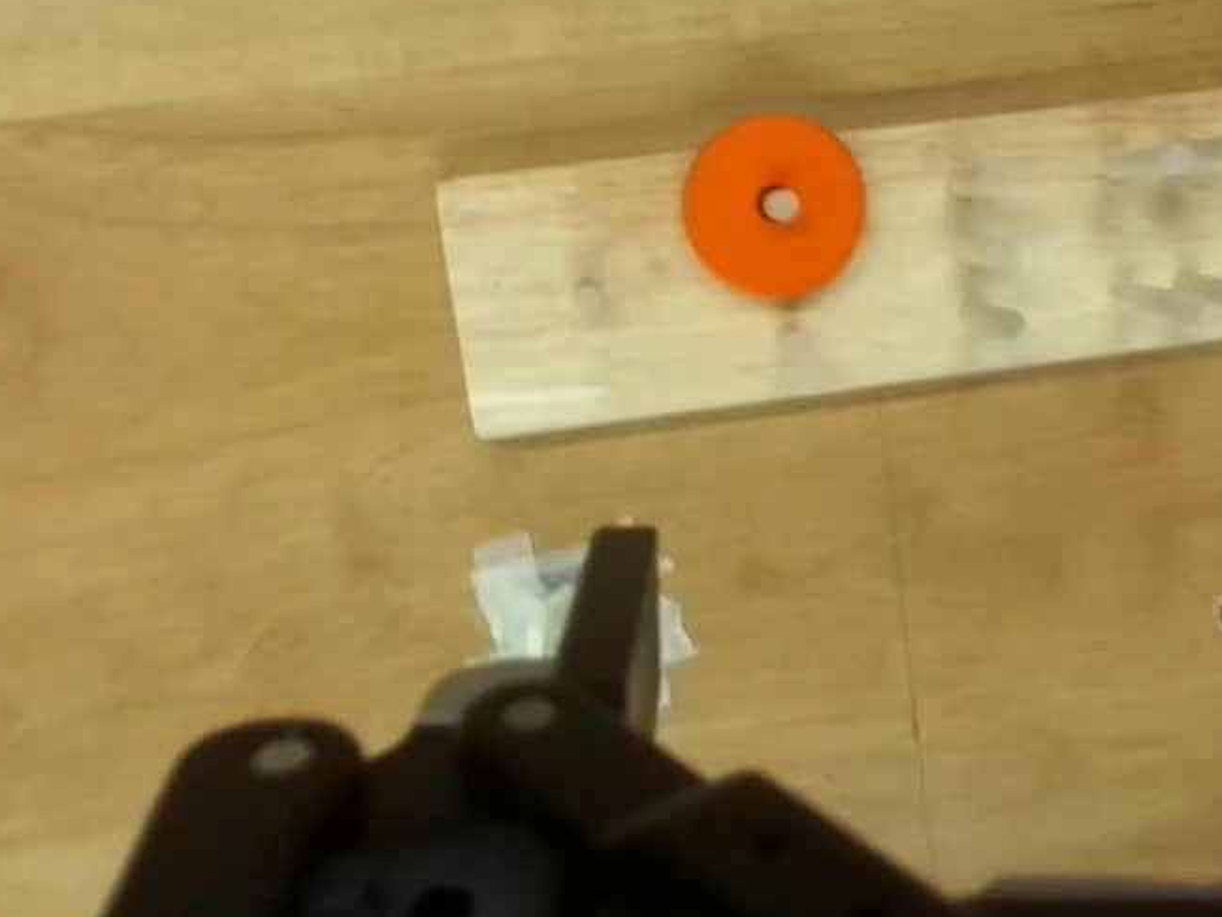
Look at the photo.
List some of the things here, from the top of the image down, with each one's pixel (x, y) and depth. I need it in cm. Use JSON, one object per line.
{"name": "orange ring", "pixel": [725, 185], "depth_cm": 27.6}
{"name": "white plastic stick", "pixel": [976, 253], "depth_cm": 29.2}

